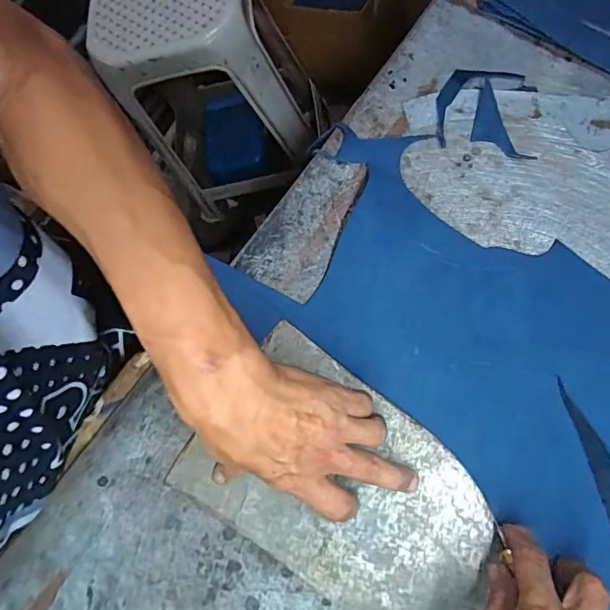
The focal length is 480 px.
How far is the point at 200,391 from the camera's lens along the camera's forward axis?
30.3 centimetres

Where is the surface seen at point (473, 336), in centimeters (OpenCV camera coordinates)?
(14.7, 2.6, 40.4)

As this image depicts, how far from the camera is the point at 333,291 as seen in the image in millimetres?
435

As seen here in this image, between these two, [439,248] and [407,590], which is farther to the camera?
[439,248]

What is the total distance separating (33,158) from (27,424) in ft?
0.570

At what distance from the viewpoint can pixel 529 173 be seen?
41.5cm

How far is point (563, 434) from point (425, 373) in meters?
0.118

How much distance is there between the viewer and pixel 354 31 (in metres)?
1.314

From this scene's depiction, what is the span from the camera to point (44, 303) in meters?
0.358

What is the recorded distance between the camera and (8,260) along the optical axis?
31.9cm

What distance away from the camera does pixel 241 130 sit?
53.92 inches

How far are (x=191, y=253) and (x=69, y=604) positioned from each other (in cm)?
28.8

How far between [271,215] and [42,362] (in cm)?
20.8

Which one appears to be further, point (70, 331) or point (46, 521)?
point (46, 521)

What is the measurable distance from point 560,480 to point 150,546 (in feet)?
1.035

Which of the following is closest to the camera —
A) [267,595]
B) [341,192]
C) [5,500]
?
[5,500]

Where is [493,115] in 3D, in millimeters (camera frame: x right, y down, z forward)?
(187, -189, 435)

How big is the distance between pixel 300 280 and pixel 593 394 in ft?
0.871

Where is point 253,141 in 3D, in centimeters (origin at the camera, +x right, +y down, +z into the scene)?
(-13.6, -46.8, 135.0)

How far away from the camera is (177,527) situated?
0.421 metres

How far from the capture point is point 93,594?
42.2 cm

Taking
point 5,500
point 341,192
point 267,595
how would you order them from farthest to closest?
point 341,192 → point 267,595 → point 5,500

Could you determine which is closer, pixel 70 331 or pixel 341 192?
pixel 70 331
